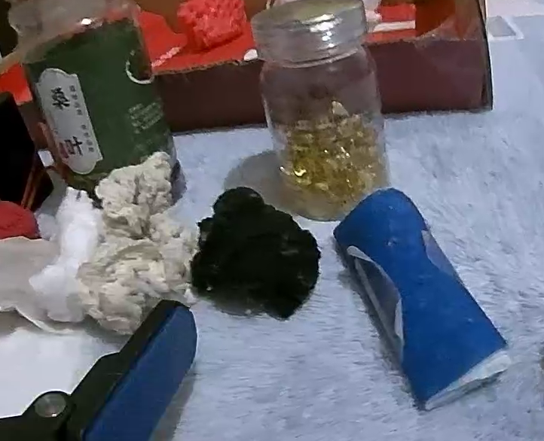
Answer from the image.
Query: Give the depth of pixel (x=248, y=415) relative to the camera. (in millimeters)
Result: approx. 118 mm
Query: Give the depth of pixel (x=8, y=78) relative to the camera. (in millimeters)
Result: approx. 327 mm
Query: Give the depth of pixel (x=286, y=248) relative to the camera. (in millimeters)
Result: approx. 139 mm
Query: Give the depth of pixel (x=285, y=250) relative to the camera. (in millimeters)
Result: approx. 139 mm
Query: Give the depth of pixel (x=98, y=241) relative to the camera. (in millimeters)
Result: approx. 162 mm
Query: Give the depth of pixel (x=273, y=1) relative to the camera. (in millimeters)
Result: approx. 404 mm
